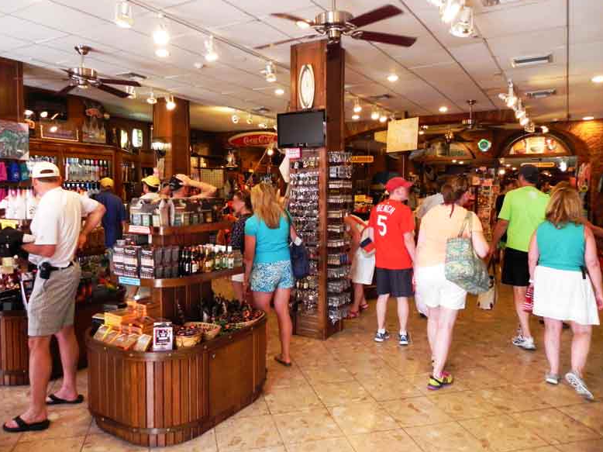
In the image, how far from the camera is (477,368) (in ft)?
14.1

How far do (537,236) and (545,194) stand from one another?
108 cm

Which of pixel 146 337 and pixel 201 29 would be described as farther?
pixel 201 29

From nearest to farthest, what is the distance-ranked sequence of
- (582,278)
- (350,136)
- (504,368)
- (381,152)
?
(582,278)
(504,368)
(350,136)
(381,152)

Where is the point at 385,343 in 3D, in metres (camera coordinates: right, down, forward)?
(0.86, 1.21, 4.94)

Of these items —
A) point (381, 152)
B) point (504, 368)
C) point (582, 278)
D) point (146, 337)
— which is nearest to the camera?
point (146, 337)

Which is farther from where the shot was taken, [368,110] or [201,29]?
[368,110]

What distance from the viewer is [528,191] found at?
4653 mm

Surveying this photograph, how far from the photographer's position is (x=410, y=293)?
4685 millimetres

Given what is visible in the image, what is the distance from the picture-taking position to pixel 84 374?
161 inches

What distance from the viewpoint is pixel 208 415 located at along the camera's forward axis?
3.12 m

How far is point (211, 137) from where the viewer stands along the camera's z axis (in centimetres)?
1445

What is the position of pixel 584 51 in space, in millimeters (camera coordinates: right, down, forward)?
(3380, -2081, 5739)

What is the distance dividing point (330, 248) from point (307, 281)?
44 cm

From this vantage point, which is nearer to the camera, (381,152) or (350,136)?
(350,136)

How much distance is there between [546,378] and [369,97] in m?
5.97

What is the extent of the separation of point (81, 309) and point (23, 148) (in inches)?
143

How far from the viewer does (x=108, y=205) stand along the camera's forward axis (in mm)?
6325

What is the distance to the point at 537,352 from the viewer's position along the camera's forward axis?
4.70m

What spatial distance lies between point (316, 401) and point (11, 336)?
2465mm

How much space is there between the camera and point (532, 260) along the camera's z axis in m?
3.88

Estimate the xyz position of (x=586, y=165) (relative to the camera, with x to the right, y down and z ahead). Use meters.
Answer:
(6.75, -1.43, 11.40)

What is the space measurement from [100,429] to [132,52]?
4.51 meters
